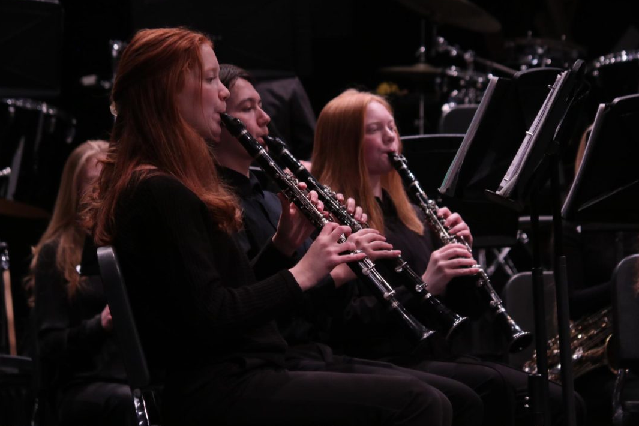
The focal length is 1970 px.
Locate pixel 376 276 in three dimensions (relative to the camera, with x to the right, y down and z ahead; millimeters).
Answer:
(140, 156, 4832)

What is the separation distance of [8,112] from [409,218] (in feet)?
11.9

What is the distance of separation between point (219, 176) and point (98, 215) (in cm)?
121

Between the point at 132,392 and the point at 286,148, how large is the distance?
1.70m

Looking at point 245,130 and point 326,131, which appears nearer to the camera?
point 245,130

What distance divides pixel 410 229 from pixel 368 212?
0.20 meters

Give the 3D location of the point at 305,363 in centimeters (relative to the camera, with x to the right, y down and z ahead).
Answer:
(-4, 38, 499)

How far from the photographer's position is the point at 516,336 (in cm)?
565

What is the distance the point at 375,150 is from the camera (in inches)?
260

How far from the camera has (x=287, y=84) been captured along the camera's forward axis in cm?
859

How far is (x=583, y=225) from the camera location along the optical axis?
7.00m

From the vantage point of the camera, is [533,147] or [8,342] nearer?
[533,147]

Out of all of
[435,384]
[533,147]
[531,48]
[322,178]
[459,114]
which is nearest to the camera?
[533,147]

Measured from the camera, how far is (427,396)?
4286 mm

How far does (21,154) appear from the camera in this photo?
31.7 ft

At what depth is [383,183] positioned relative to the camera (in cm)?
686

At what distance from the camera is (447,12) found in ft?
40.3

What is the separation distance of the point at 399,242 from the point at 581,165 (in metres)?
1.40

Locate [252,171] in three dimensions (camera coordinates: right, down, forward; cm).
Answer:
(-21, -13, 618)

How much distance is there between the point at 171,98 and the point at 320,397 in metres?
0.80

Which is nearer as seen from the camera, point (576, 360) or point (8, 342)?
point (576, 360)

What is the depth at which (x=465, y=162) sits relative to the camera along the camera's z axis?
4748mm

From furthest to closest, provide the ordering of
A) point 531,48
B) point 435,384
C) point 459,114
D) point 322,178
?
point 531,48 > point 459,114 > point 322,178 > point 435,384
